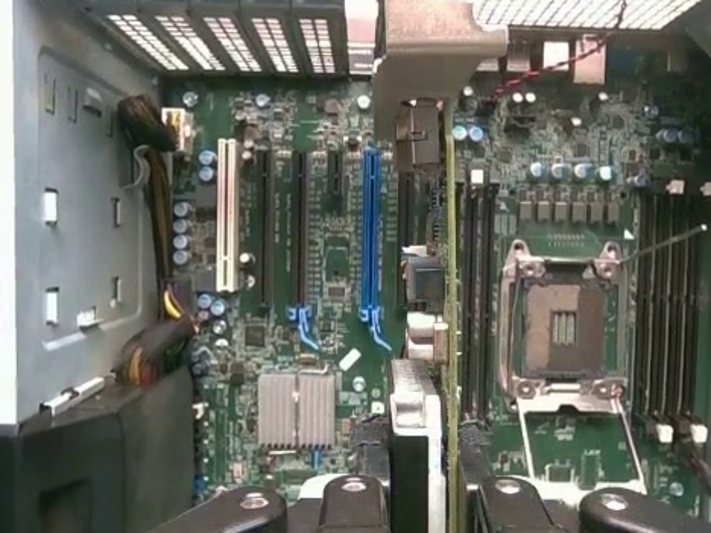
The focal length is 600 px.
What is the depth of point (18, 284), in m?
0.21
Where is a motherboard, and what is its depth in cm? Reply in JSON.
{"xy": [310, 246], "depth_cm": 35.0}
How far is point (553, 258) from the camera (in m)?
0.35
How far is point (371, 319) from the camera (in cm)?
34.4
